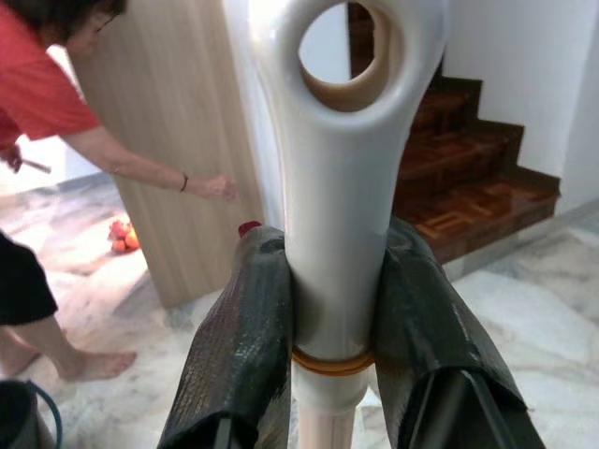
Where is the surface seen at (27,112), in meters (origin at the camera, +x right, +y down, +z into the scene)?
(-0.616, -0.244, 0.852)

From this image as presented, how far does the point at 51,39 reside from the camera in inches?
35.42

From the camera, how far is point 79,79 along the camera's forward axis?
97.8 centimetres

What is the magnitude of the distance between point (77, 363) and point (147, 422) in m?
0.32

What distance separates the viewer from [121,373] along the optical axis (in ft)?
3.67

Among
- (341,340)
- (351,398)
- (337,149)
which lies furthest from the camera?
(351,398)

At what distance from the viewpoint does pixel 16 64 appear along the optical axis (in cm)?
82.3

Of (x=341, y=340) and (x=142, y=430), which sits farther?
(x=142, y=430)

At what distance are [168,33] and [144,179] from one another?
0.40 metres

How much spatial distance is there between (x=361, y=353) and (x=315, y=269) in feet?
0.09

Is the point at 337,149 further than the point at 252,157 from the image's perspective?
No

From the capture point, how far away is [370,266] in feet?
0.24

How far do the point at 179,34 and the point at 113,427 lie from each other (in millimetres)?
1047

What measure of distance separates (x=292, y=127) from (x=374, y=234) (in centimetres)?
2.5

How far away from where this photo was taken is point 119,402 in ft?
3.38

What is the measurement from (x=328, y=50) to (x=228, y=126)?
46.0 centimetres

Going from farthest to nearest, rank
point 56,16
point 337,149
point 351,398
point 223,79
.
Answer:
1. point 223,79
2. point 56,16
3. point 351,398
4. point 337,149

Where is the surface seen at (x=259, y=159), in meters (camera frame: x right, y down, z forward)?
(-0.134, -0.194, 1.182)

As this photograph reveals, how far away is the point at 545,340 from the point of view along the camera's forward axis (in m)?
1.02

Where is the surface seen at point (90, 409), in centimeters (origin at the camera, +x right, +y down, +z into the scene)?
(-57.3, 50.5, 102.3)

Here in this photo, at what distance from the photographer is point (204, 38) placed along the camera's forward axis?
1063 millimetres

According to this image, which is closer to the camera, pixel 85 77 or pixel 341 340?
pixel 341 340

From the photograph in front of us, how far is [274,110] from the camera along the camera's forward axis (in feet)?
0.21
